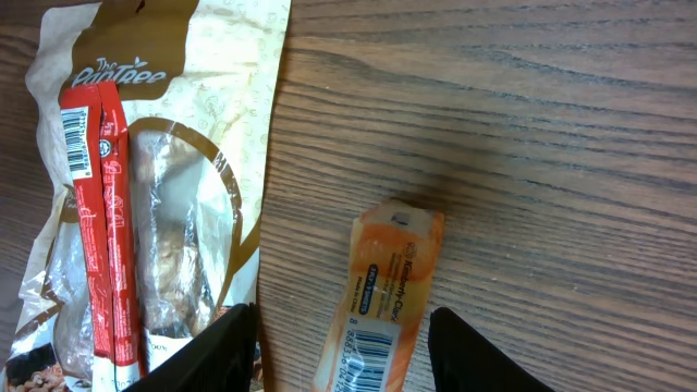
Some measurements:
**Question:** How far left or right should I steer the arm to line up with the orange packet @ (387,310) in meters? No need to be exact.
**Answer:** Right: 0.01 m.

